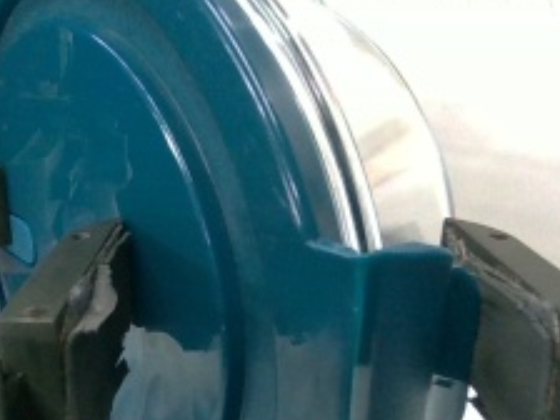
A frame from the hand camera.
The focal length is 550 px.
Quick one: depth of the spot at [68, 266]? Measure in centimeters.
Estimated at 7.2 centimeters.
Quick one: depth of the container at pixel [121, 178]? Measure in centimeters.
Estimated at 8.9 centimeters.
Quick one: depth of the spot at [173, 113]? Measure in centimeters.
Estimated at 7.8 centimeters.
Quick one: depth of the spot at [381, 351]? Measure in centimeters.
Estimated at 6.2 centimeters.
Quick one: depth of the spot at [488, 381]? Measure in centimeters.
Estimated at 7.9 centimeters.
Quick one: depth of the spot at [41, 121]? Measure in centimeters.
Estimated at 11.3 centimeters.
